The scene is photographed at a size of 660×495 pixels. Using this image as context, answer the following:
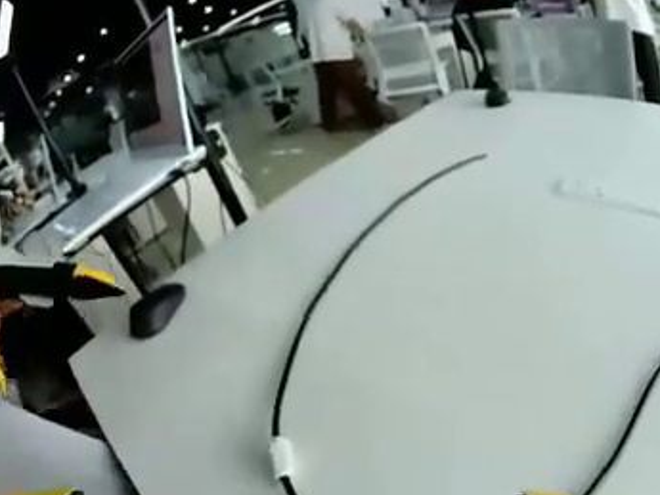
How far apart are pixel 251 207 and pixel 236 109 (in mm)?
3018

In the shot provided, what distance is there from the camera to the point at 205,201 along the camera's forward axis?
78.63 inches

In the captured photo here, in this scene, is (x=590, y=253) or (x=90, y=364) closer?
(x=590, y=253)

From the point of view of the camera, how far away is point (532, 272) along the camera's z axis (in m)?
0.37

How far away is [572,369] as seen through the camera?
10.25 inches

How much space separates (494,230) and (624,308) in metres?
0.19

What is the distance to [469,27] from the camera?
7.290 feet

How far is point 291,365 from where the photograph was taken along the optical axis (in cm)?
35.0

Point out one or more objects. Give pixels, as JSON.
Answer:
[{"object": "cable gland", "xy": [282, 455]}]

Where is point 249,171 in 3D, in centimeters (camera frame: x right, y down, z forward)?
(-71.3, -70.5, 358.7)

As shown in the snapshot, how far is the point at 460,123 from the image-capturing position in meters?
0.83

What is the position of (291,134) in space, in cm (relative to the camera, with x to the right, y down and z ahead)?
(-39.3, -123.8, 429.3)

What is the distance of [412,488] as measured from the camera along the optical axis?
0.22 metres

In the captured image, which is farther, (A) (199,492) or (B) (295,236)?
(B) (295,236)

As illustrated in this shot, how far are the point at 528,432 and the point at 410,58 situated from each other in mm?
2727

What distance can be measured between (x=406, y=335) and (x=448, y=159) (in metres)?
0.42

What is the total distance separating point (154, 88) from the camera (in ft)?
2.00

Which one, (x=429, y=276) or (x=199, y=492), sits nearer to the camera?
(x=199, y=492)
